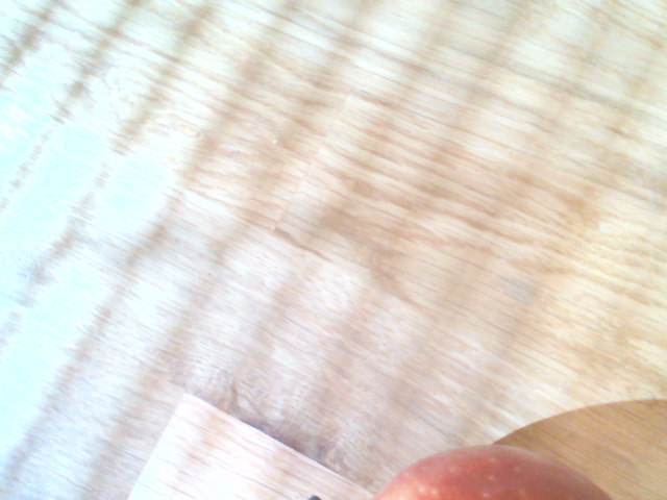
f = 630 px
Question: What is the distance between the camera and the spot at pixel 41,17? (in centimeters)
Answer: The spot at pixel 41,17 sits about 19.2 cm away.

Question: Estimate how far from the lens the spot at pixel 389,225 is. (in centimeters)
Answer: The depth is 18.0 cm.

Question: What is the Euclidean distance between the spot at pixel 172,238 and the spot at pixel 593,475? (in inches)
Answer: Best guess: 5.2 in.

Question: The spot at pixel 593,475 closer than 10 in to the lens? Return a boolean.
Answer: true

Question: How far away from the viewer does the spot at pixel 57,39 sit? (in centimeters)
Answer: About 19.1 cm from the camera.

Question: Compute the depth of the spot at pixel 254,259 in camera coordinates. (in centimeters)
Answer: 18.0 cm or so.

